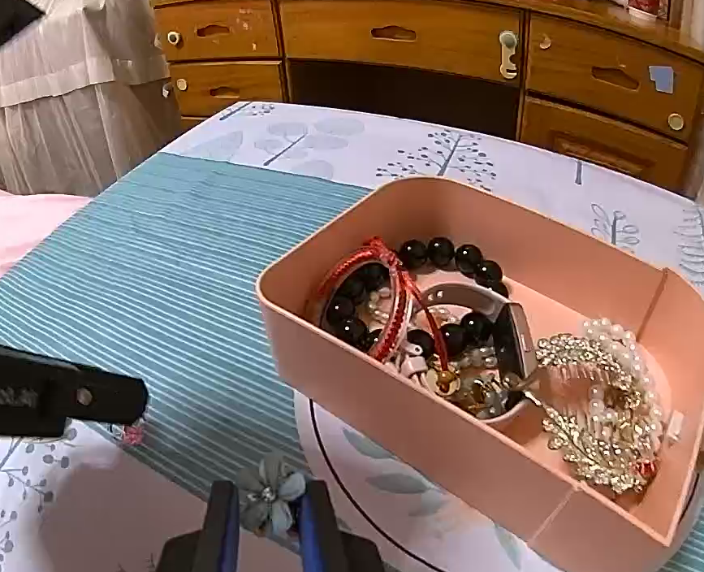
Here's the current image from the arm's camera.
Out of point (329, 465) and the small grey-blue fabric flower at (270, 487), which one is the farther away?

It's point (329, 465).

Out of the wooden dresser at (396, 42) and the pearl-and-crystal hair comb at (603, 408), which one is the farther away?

It's the wooden dresser.

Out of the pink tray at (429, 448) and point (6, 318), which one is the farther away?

It's point (6, 318).

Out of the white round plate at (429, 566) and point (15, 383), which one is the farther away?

It's the white round plate at (429, 566).

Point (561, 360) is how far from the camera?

Roughly 19.3 cm.

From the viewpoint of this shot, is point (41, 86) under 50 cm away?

no

